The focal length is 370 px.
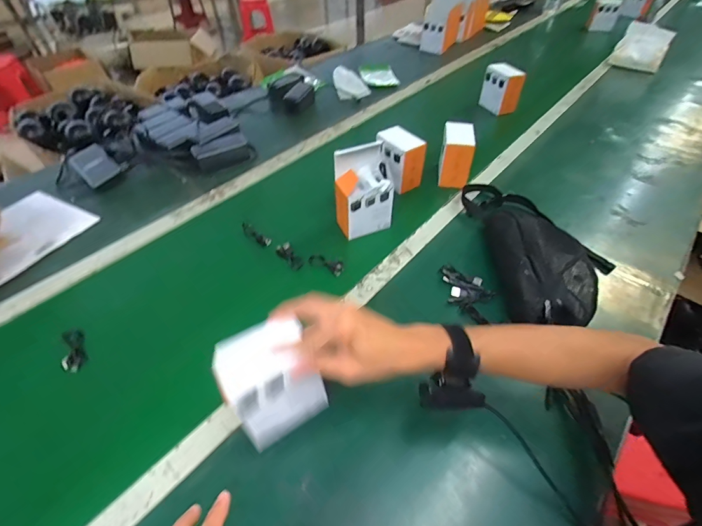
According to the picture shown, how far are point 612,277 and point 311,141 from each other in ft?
2.49

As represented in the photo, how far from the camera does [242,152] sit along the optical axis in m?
0.93

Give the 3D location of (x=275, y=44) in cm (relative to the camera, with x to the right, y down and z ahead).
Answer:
(-48.4, -140.3, 234.8)

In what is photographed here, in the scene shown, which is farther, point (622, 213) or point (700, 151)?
point (700, 151)

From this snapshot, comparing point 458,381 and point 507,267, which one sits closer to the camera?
point 458,381

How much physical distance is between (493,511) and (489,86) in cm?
111.6

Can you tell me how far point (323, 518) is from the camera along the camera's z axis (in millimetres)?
421

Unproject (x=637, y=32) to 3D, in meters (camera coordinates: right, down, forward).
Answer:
(1.010, -0.815, 1.289)

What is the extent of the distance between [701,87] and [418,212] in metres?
1.04

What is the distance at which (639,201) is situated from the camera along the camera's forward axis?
2.637ft

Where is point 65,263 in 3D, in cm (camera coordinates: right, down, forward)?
(-57.4, 0.2, 73.6)

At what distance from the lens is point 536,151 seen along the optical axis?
0.89 meters

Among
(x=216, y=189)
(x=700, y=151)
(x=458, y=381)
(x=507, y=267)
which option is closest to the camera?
(x=458, y=381)

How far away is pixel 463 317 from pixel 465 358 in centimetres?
21.2

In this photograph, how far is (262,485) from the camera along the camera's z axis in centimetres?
43.7

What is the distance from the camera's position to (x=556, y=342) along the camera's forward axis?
0.40 metres

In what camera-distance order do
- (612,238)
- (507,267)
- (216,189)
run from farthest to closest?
(216,189)
(612,238)
(507,267)

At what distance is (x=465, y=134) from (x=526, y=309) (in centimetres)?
47.6

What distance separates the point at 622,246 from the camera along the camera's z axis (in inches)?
28.17

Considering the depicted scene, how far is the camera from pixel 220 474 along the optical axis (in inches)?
17.39

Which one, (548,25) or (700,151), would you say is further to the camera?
(548,25)

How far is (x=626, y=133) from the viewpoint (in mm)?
972

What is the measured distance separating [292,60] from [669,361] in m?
2.19
